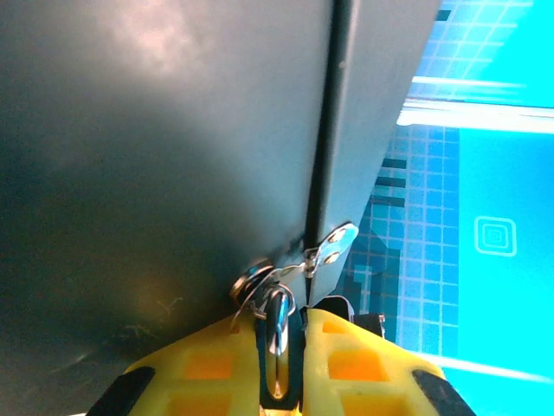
Of the two, pixel x=258, y=245 and pixel x=418, y=210, which is closest to the camera?
(A) pixel x=258, y=245
(B) pixel x=418, y=210
A
How long would a straight line from pixel x=431, y=319 to pixel x=296, y=342 be?
(A) 21.3 cm
(B) 37.0 cm
(C) 64.5 cm
C
depth of pixel x=470, y=146
(A) 616.1 cm
(B) 300.0 cm
(C) 146.1 cm
(D) 71.1 cm
D
Looking at this photo, what's the depth of pixel x=550, y=166?
(A) 29.8 cm
(B) 45.0 cm
(C) 102.3 cm
(D) 67.9 cm
D
Which one is closer up, pixel x=409, y=182 or pixel x=296, y=342?
(A) pixel x=296, y=342
(B) pixel x=409, y=182
A
Measure pixel x=470, y=146 to pixel x=550, y=166, straight line.
(A) 39.8 cm
(B) 9.8 cm
(C) 25.0 cm
(D) 15.7 cm
D
Judge whether pixel x=431, y=319 lies more than 40 cm away from the camera.
(A) Yes
(B) No
A
What is the direct line distance between pixel x=258, y=245 and pixel x=409, y=182?
(A) 114.1 cm
(B) 69.4 cm
(C) 42.2 cm
B
